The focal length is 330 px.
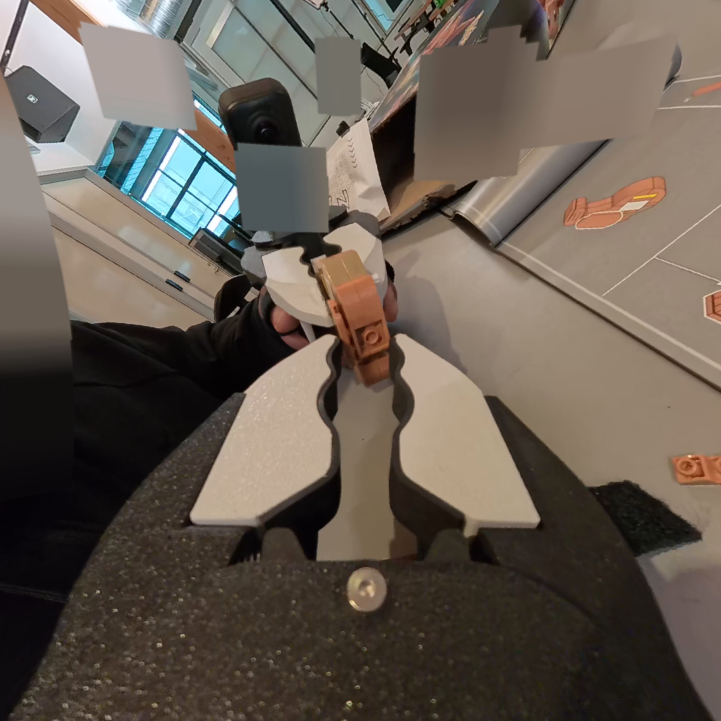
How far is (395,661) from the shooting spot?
0.04 m

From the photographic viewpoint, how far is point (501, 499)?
0.219 feet

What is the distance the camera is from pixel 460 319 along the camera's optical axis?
0.739 ft

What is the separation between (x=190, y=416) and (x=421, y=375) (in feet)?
1.00

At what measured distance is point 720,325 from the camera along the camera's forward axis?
0.371 ft

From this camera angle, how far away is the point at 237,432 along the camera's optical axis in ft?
0.27

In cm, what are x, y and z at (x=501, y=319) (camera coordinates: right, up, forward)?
(8.4, 2.4, 19.7)

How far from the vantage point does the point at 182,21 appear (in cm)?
421.9

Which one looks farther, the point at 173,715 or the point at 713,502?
the point at 713,502

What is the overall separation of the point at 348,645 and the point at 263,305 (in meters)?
0.20

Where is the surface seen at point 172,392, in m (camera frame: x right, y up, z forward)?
(-0.194, -0.033, 0.340)

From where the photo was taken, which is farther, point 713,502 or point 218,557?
point 713,502

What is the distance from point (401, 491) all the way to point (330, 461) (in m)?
0.02

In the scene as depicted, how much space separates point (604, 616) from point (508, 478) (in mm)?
26

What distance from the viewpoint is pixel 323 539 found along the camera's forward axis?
21.2cm

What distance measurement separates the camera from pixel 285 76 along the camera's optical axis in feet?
16.39

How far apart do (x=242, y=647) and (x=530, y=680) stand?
0.122 ft

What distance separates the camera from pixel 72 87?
10.731 ft

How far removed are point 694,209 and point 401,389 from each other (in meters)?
0.16

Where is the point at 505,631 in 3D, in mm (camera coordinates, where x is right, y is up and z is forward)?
(20, -38, 45)
